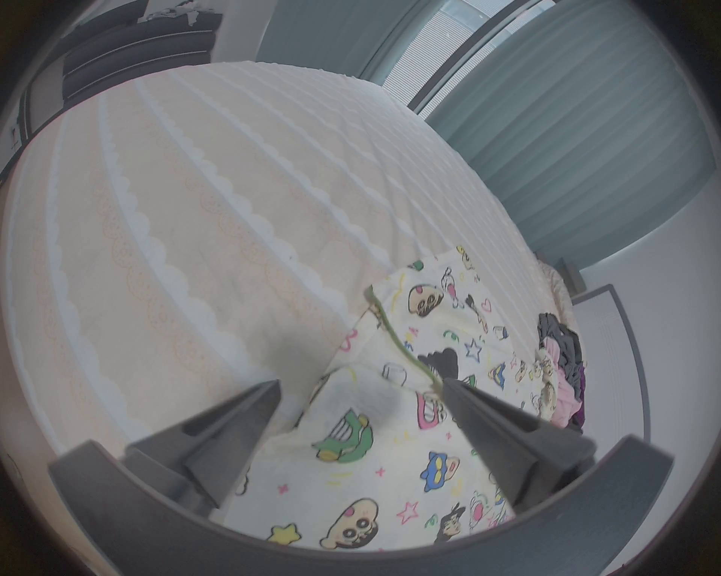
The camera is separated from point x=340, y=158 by 245 mm.
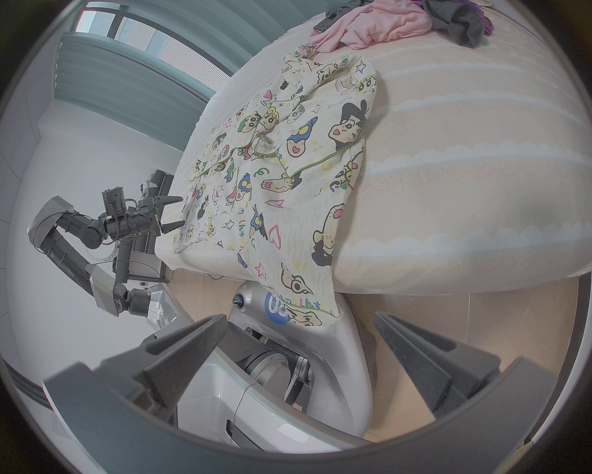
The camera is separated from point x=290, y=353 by 389 mm.
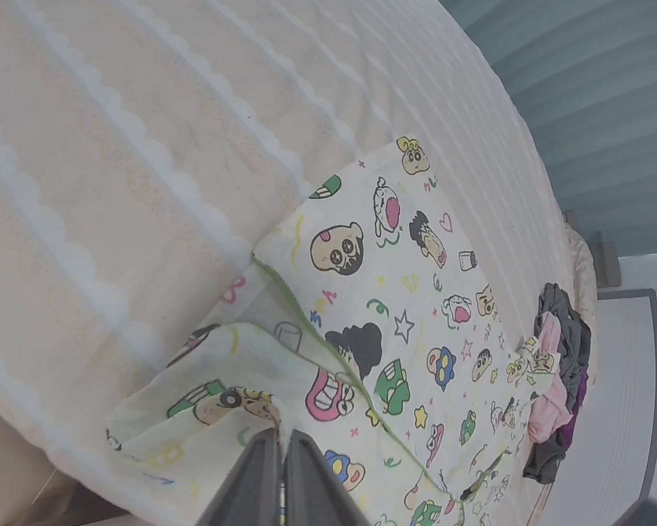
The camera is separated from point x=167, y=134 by 145 mm.
